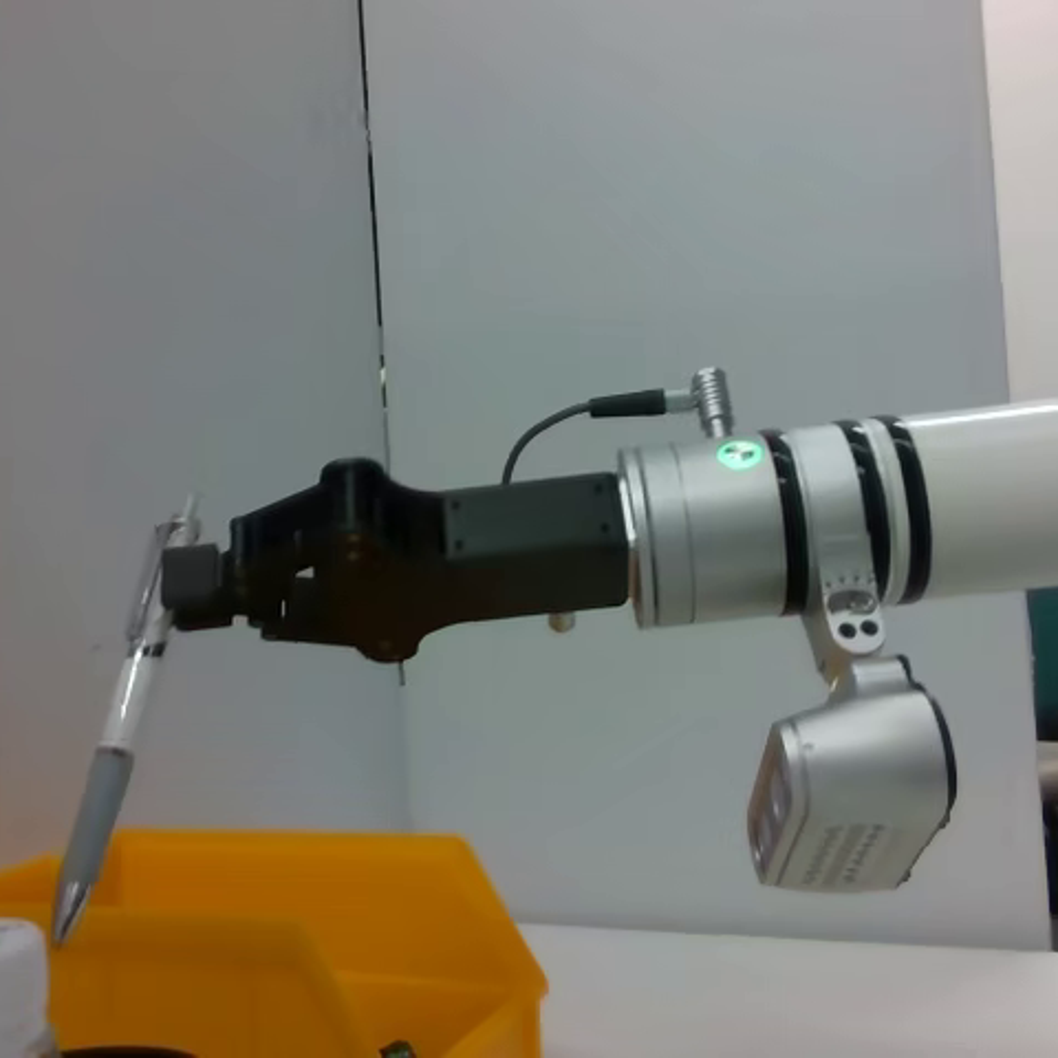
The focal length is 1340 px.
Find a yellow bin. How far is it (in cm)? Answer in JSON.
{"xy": [221, 946], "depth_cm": 47.2}
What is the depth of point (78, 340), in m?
0.651
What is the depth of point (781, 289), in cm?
83.8
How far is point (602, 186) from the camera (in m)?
0.880
